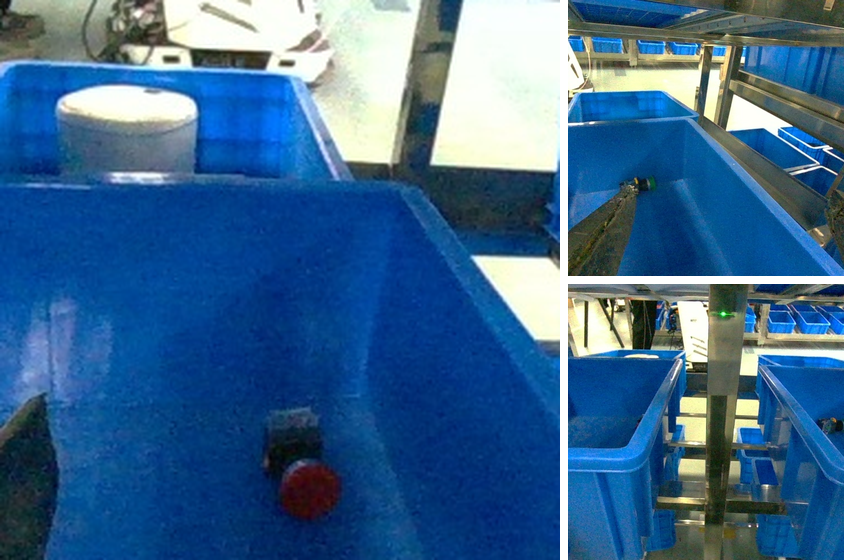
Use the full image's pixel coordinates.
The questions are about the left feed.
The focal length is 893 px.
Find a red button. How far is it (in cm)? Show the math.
Location: (298, 468)
Endpoints: (278, 490), (340, 490)
Apparent size = 340 - 278 = 62 px
Physical size ≈ 3.7 cm
Distance from the camera = focal length × physical size / apparent size = 893 × 3.7 / 62 = 53.3 cm
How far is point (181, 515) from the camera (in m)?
0.547
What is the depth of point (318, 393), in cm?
65.9
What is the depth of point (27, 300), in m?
0.596
